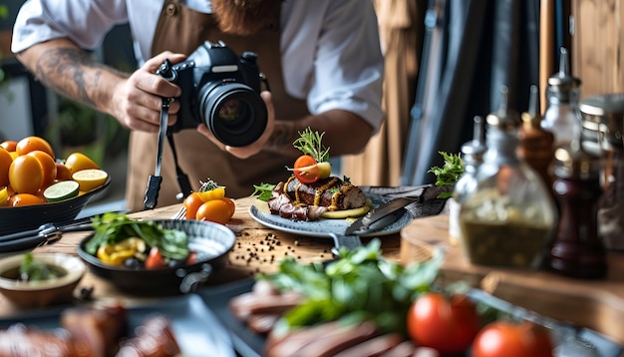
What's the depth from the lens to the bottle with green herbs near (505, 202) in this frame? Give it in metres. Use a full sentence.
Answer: The range from the camera to the bottle with green herbs near (505, 202) is 1.337 metres.
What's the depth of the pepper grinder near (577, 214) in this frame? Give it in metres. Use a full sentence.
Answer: The range from the camera to the pepper grinder near (577, 214) is 1.349 metres.
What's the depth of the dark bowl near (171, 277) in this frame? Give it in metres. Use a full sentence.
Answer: The range from the camera to the dark bowl near (171, 277) is 1.447 metres.
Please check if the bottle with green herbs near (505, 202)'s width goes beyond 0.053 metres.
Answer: yes
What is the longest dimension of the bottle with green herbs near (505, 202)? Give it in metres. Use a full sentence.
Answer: Based on the photo, the length of the bottle with green herbs near (505, 202) is estimated at 0.191 metres.
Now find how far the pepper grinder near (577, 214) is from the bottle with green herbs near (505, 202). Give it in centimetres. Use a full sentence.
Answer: Taking depth into account, the bottle with green herbs near (505, 202) and the pepper grinder near (577, 214) are 8.1 centimetres apart.
